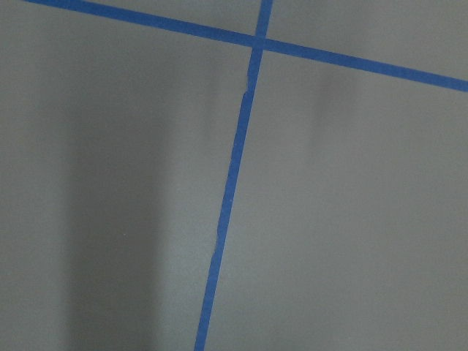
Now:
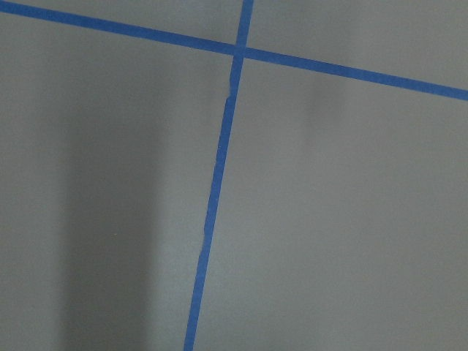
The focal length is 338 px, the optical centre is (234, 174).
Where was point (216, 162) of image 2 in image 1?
[231, 161]
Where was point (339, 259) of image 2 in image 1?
[357, 263]
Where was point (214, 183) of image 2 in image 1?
[229, 183]
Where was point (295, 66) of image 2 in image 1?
[317, 59]
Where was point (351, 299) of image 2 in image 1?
[368, 304]
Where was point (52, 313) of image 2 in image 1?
[58, 315]
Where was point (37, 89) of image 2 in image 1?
[42, 81]
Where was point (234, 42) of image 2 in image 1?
[253, 33]
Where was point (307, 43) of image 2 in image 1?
[331, 35]
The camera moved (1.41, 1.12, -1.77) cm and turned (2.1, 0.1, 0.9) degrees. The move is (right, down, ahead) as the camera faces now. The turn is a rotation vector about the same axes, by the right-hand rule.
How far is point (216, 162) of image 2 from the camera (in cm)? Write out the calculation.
Same point in image 1: (231, 161)
Lens distortion: small
Corrected for the turn = (231, 161) rotated by (-2.1, -0.1, -0.9) degrees = (230, 173)
Shift in x = 230 - 216 = 14 px
Pixels from centre = 230 - 234 = -4 px
Depth = (focal length * move right - pixels from centre * move ahead) / shift = (338 * 1.41 - (-4) * (-1.77)) / 14 = (476.58 - 7.08) / 14 = 469.5 / 14 = 33.5 cm
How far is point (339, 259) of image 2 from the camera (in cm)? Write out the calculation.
Same point in image 1: (357, 263)
Lens distortion: small
Corrected for the turn = (357, 263) rotated by (-2.1, -0.1, -0.9) degrees = (359, 274)
Shift in x = 359 - 339 = 20 px
Pixels from centre = 359 - 234 = 125 px
Depth = (focal length * move right - pixels from centre * move ahead) / shift = (338 * 1.41 - 125 * (-1.77)) / 20 = (476.58 - (-221.25)) / 20 = 697.83 / 20 = 34.9 cm
